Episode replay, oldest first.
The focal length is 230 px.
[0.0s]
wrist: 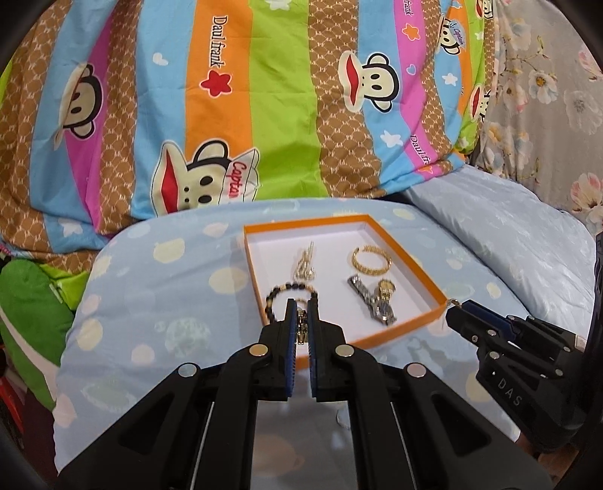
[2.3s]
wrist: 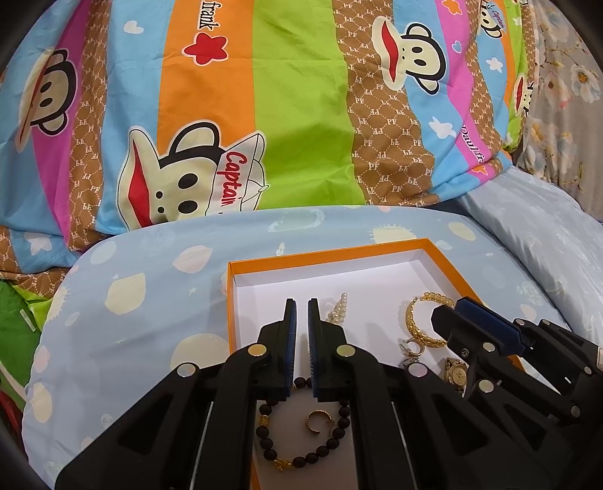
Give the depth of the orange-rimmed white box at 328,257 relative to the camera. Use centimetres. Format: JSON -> {"answer_cm": 20.8}
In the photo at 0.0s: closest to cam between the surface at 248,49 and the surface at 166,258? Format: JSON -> {"answer": "surface at 166,258"}
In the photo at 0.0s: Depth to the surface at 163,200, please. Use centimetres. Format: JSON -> {"answer_cm": 37.2}
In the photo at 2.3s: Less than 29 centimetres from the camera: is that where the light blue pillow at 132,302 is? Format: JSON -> {"answer": true}
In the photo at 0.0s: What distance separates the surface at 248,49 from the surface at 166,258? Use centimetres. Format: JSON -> {"answer_cm": 46.0}
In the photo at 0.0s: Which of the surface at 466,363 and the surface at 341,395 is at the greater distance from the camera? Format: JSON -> {"answer": "surface at 466,363"}
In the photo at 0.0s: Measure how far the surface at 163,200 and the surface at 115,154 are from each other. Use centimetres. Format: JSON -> {"answer_cm": 18.7}
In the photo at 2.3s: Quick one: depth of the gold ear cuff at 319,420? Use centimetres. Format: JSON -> {"answer_cm": 11.7}
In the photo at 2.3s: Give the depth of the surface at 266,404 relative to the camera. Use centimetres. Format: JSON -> {"answer_cm": 12.1}
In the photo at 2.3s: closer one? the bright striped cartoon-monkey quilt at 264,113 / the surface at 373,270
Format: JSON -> {"answer": "surface at 373,270"}
